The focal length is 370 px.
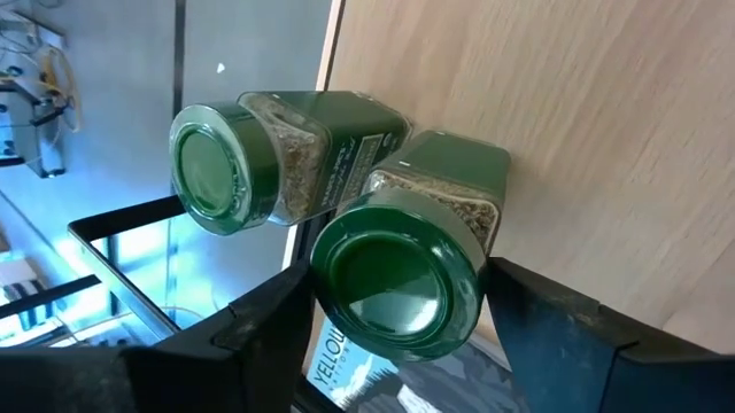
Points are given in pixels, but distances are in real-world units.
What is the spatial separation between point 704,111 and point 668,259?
0.188ft

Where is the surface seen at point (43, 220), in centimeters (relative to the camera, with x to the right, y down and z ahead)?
(-264.0, 9.1, 296.5)

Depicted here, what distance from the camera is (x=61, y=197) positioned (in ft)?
8.971

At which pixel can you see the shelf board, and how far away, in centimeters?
(574,137), 15.3 centimeters

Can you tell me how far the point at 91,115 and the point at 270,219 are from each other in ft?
8.763

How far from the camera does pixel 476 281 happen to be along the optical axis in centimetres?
8.5

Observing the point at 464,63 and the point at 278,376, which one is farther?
the point at 464,63

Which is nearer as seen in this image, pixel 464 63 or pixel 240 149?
pixel 240 149

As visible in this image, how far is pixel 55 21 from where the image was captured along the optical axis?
2.123 m

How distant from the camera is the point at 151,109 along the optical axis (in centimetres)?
183.0

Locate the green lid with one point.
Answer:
(395, 281)

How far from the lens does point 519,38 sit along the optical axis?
0.155m

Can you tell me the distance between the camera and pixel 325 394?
0.350 metres

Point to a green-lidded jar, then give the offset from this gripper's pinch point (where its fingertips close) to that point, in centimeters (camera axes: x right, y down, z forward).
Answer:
(409,263), offset (-0.1, -0.6, -2.1)

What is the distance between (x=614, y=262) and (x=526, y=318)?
100 mm

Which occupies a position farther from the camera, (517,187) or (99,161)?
(99,161)

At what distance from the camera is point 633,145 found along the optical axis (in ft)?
0.470

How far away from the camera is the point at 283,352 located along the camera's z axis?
7.0 cm

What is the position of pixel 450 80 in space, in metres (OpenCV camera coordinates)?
(0.038, -0.061, 0.174)

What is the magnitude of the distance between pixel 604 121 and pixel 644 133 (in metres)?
0.015
